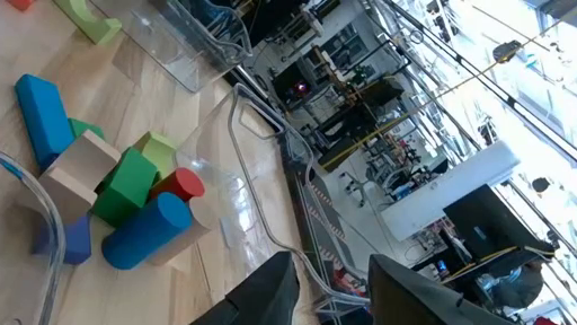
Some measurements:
end effector lateral offset to the light green block seen at [101, 28] ... 23.2 cm left
L/R offset to the pale unpainted wooden block seen at [88, 159] ... 15.6 cm left
sideways alignment to the red cylinder seen at [182, 182] ... 10.4 cm left
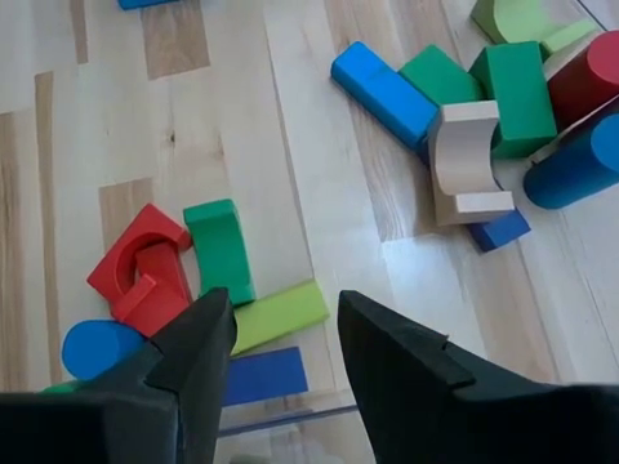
end effector lateral offset to the red block seen at [610, 66] ... 16.5 cm right
L/R offset to the green block seen at [507, 68] ... 13.9 cm right
